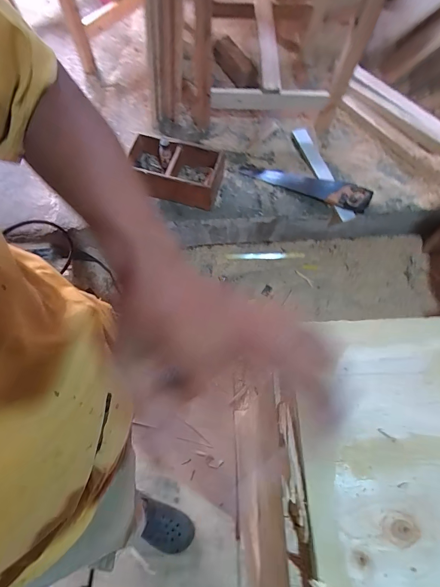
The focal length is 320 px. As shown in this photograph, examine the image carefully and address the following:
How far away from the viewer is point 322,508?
0.636ft

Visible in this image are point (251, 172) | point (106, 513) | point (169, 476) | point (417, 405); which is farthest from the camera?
point (251, 172)

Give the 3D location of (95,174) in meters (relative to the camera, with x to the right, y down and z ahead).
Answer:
(-0.107, -0.102, 0.272)

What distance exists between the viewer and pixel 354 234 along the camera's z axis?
1430 millimetres

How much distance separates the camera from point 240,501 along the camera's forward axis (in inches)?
43.15

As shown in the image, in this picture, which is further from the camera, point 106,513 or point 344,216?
point 344,216

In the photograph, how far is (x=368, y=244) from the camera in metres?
1.427

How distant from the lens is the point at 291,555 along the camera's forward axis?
0.645ft

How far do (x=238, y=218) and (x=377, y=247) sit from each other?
2.208 feet

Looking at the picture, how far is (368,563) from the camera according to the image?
182mm

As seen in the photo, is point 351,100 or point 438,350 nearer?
point 438,350

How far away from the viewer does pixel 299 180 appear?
3.991 ft

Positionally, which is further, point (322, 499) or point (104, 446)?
point (104, 446)

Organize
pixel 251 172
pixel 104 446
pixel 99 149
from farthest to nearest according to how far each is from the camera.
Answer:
pixel 251 172 → pixel 104 446 → pixel 99 149

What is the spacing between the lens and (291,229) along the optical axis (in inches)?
51.62

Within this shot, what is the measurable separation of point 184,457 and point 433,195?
1.323 meters

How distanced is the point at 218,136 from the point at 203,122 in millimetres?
136

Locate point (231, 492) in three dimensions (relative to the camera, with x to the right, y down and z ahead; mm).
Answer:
(40, 697, 1115)

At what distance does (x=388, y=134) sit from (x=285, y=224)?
1.713 ft

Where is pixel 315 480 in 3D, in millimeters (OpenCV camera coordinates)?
(60, 118, 200)

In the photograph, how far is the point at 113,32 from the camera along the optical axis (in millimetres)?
1593

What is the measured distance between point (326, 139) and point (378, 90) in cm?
27.7

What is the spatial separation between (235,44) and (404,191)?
0.986 meters
